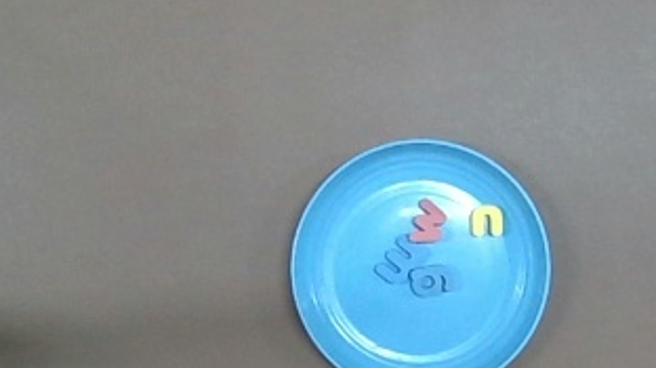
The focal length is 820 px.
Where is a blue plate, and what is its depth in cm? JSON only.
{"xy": [421, 249], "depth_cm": 63.8}
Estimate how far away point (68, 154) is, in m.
0.63
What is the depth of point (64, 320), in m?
0.64
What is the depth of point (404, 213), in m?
0.64
